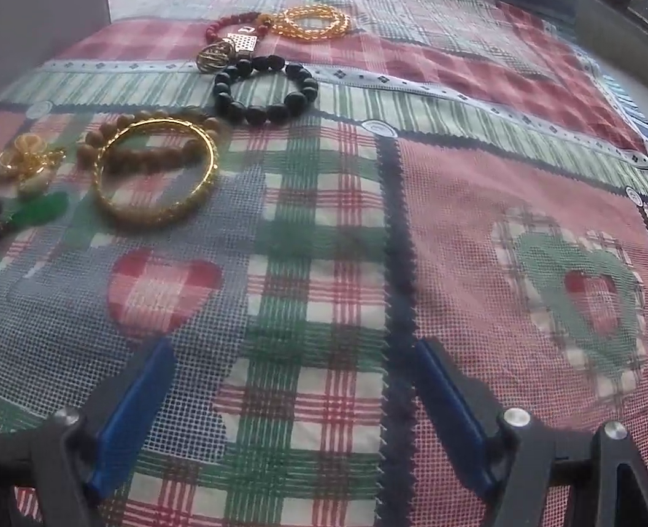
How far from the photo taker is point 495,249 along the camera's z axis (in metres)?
0.180

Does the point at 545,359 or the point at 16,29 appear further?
the point at 16,29

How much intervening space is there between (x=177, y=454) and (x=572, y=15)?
0.891 m

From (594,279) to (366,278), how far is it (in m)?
0.142

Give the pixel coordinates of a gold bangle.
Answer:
(155,174)

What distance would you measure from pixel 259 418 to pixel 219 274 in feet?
0.201

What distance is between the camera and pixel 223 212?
0.554 ft

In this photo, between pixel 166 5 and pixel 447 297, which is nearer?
pixel 447 297

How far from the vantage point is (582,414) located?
0.440ft

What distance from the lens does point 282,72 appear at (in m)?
0.246

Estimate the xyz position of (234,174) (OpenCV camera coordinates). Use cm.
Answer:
(-4.6, -4.5, 18.5)

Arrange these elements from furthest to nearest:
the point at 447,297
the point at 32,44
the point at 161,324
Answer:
the point at 32,44
the point at 447,297
the point at 161,324

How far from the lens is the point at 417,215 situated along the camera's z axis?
184 millimetres

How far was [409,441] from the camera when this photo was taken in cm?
12.6

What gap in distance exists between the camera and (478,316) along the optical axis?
0.157 meters

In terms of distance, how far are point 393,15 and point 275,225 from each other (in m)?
0.357

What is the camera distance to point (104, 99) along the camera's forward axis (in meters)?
0.216

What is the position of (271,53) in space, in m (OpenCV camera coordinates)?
(-0.039, -0.163, 0.261)

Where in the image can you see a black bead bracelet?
(266, 91)
